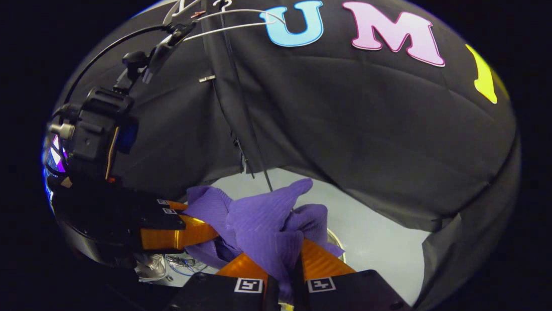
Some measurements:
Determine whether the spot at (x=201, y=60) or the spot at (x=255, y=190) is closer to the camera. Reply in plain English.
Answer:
Of the spot at (x=201, y=60) and the spot at (x=255, y=190), the lower depth value goes to the spot at (x=201, y=60).
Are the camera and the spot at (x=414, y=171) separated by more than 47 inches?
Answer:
Nope
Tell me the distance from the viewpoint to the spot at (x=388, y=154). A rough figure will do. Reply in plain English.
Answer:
The distance between the camera and the spot at (x=388, y=154) comes out to 23 inches.
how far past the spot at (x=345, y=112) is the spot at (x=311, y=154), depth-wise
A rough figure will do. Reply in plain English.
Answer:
The distance from the camera to the spot at (x=311, y=154) exceeds that to the spot at (x=345, y=112) by 11 inches.
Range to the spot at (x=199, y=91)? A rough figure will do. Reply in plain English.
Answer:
From the lens, the spot at (x=199, y=91) is about 33 inches away.
